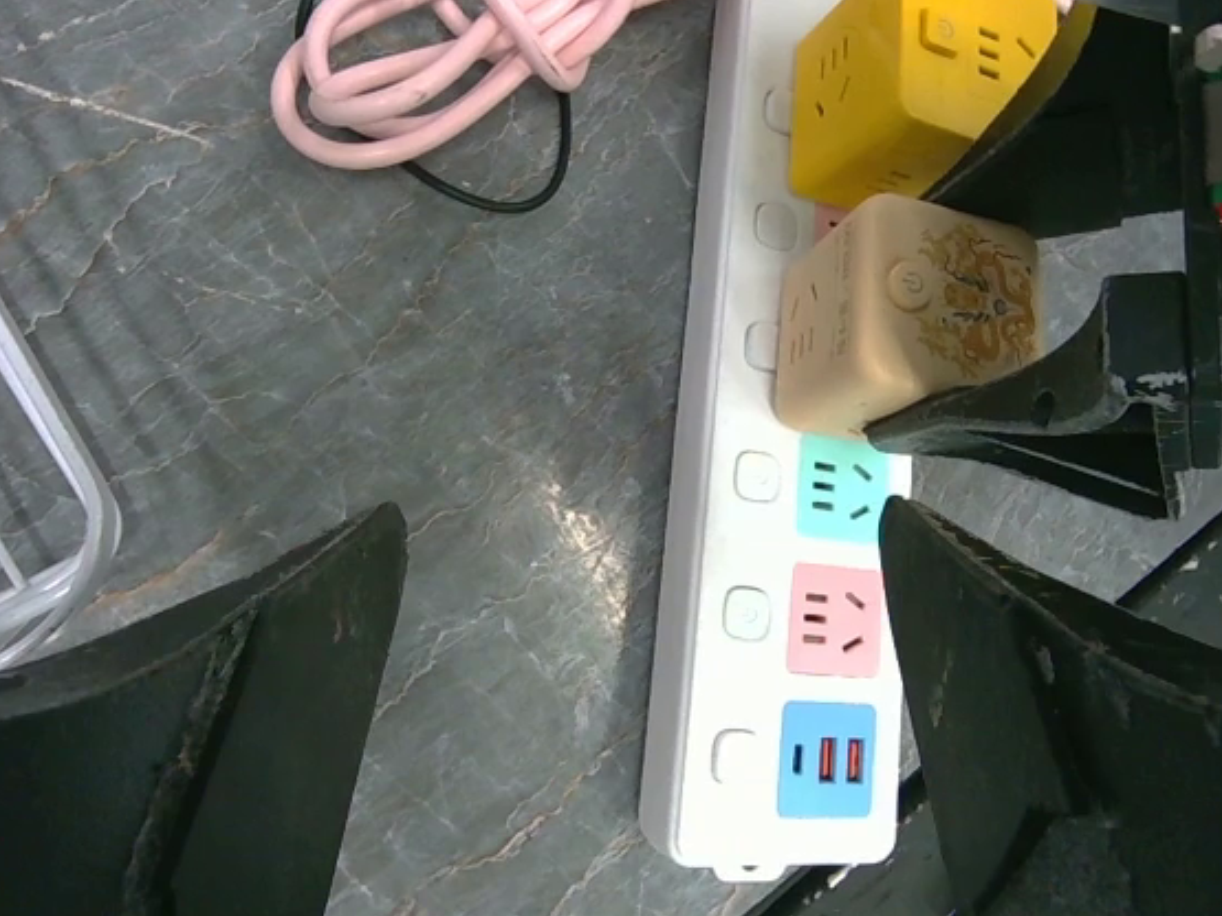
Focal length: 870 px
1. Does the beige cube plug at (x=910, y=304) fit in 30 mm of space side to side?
No.
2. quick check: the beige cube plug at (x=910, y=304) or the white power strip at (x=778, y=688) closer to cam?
The beige cube plug.
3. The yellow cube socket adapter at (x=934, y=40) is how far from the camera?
~0.239 m.
